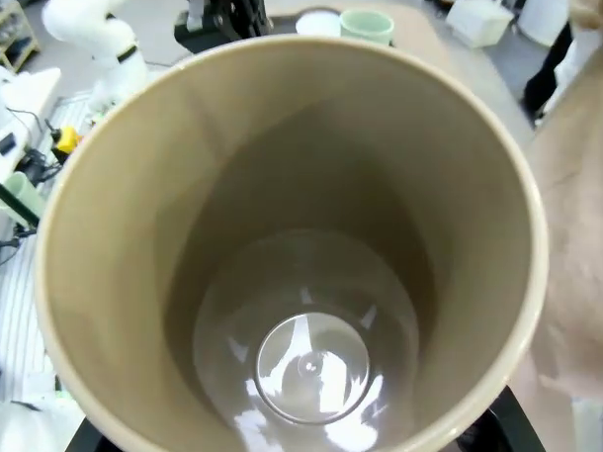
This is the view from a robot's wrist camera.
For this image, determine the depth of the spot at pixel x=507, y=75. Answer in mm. The distance from the camera to the spot at pixel x=507, y=75 is 2089 millimetres.
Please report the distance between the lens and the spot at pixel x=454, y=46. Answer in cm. The range from the camera to the spot at pixel x=454, y=46 is 221.7 centimetres.
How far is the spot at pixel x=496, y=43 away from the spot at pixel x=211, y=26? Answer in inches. The spot at pixel x=496, y=43 and the spot at pixel x=211, y=26 sit about 115.3 inches from each other.
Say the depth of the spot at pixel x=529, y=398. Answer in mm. The distance from the camera to the spot at pixel x=529, y=398 is 382 millimetres.
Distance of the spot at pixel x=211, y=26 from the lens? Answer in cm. The distance from the camera to the spot at pixel x=211, y=26 is 16.4 centimetres.
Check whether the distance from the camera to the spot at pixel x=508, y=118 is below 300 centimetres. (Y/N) Y
